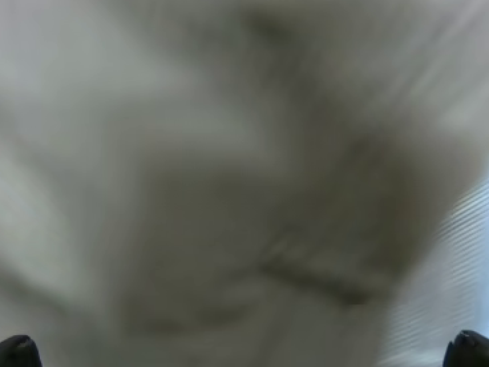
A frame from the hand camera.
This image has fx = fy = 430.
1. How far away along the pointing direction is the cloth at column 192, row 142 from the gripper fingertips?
114 millimeters.
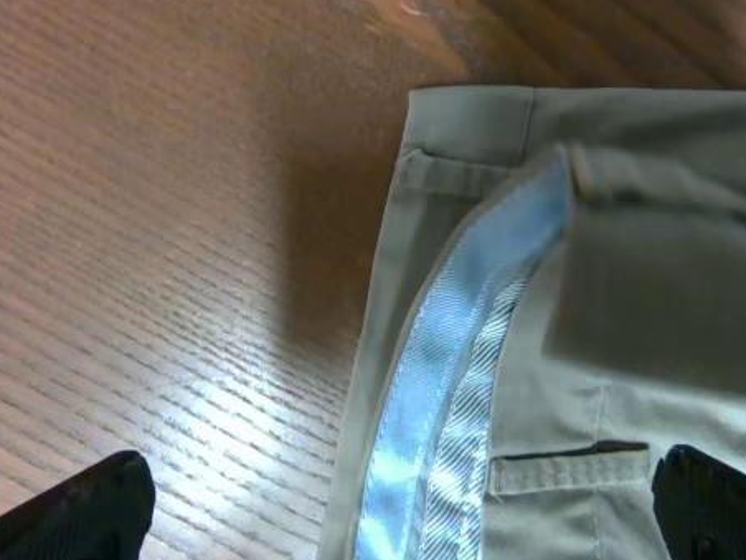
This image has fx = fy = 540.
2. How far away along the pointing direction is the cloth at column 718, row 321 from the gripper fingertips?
84 millimeters.
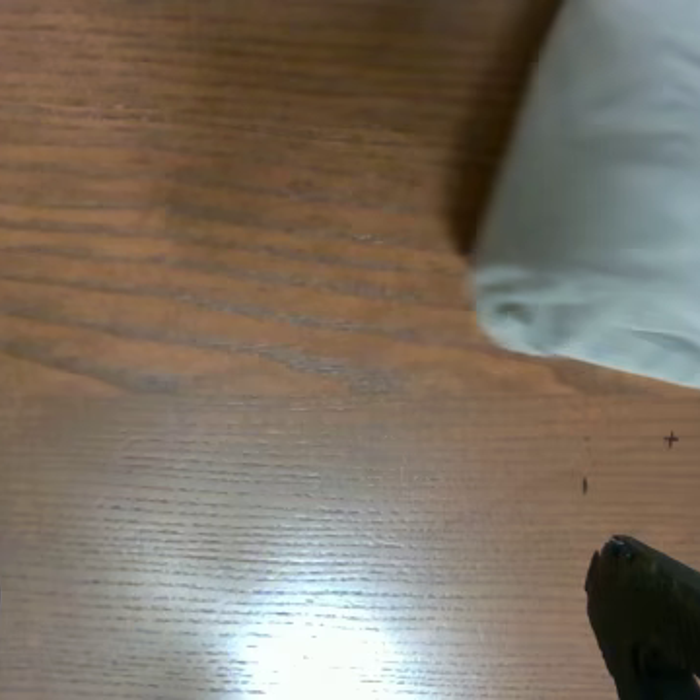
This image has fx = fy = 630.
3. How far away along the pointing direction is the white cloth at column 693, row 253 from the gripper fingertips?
167 millimeters.
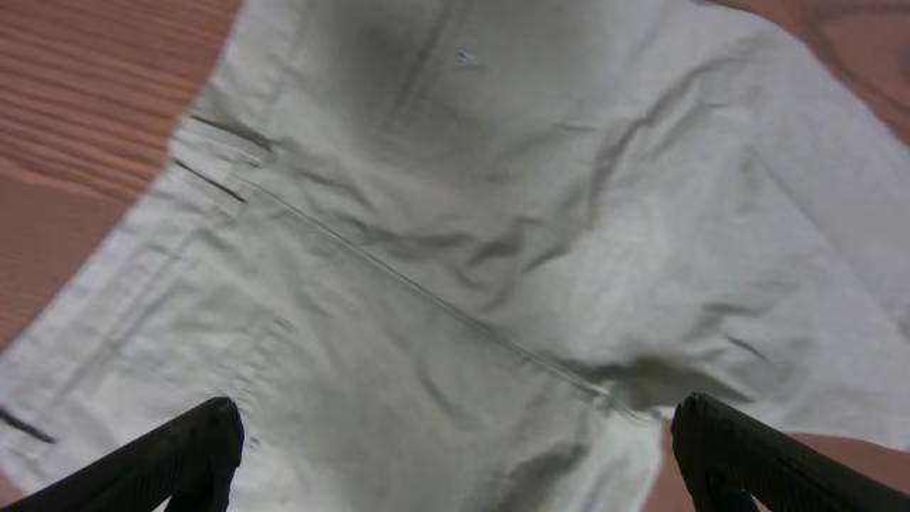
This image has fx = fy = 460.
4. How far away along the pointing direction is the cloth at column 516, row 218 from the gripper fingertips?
222 millimeters.
